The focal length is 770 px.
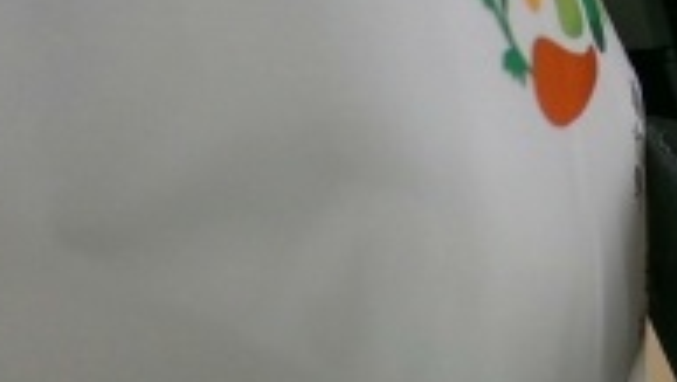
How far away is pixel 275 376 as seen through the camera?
0.174ft

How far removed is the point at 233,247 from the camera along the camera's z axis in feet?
0.169

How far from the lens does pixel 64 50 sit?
46 millimetres

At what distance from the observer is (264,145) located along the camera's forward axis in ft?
0.174

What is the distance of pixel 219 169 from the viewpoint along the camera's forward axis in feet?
0.167

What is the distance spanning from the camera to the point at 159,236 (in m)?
0.049

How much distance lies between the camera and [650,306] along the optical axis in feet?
0.305

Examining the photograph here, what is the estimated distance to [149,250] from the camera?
0.158 feet

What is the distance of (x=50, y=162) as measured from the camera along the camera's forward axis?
0.045m
